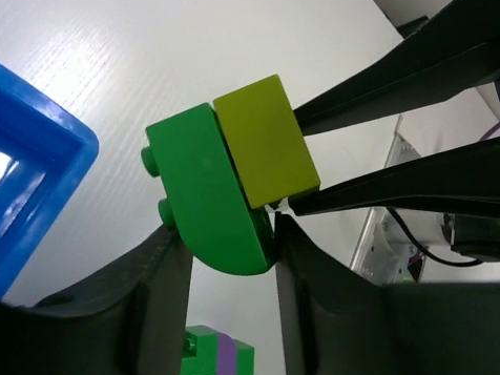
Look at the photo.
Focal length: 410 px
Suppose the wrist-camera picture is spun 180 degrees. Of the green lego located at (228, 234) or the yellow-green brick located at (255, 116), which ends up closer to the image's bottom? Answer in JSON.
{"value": "the yellow-green brick"}
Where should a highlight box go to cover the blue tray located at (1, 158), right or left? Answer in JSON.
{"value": "left"}
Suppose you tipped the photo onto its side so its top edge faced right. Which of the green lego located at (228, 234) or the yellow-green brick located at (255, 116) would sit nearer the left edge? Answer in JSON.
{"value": "the green lego"}
